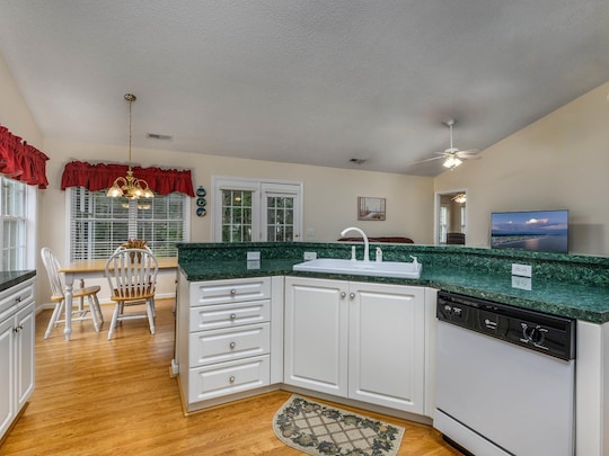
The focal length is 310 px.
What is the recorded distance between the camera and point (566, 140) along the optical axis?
4701 millimetres

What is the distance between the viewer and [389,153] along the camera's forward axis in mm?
5722

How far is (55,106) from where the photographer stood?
366 centimetres

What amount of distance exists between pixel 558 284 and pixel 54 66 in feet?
14.7

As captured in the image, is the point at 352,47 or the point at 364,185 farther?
the point at 364,185

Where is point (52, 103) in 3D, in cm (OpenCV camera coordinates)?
(-293, -146, 359)

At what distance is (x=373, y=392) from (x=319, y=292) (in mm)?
681

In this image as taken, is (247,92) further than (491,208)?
No

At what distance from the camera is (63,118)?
391cm

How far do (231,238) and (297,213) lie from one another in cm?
132

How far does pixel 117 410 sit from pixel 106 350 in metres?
1.14

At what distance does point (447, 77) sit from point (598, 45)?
164 centimetres

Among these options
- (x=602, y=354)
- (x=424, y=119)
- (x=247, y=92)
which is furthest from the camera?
(x=424, y=119)

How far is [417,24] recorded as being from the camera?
113 inches

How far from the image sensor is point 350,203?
639 centimetres

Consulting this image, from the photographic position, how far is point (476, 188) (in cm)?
612

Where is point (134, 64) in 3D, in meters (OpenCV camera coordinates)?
(-1.70, -1.64, 3.09)

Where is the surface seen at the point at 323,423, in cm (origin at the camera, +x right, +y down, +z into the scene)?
(11, 116, 183)

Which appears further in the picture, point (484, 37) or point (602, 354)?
point (484, 37)

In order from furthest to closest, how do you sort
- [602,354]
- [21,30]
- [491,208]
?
[491,208], [21,30], [602,354]

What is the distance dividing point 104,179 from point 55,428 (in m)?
3.52

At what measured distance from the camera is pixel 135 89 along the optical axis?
11.3 ft

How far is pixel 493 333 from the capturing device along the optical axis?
139cm
